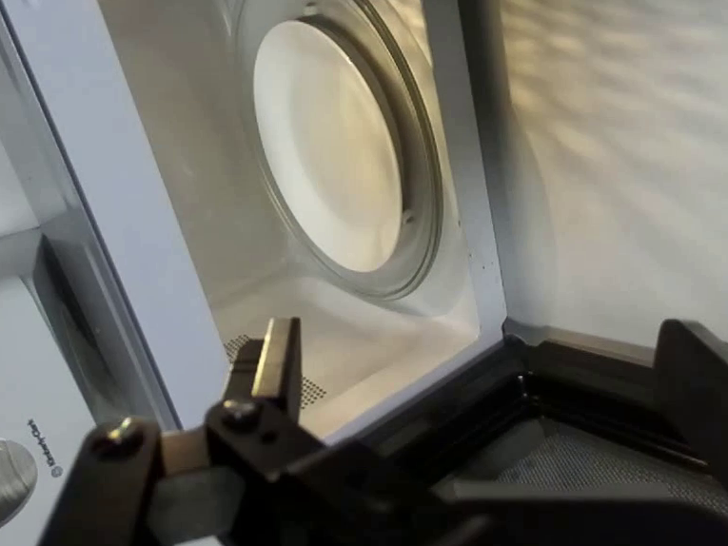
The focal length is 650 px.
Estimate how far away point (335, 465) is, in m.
0.10
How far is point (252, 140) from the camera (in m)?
0.60
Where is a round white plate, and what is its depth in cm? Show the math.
Pixel: (324, 126)
Edge pixels: (277, 24), (380, 266)
Size in pixels = sqrt((380 - 277)^2 + (266 - 24)^2) = 263 px
Actual size ≈ 19.7 cm
Distance from the camera = focal length * actual size / size in pixels = 650 * 19.7 / 263 = 48.7 cm
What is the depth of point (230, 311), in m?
0.61
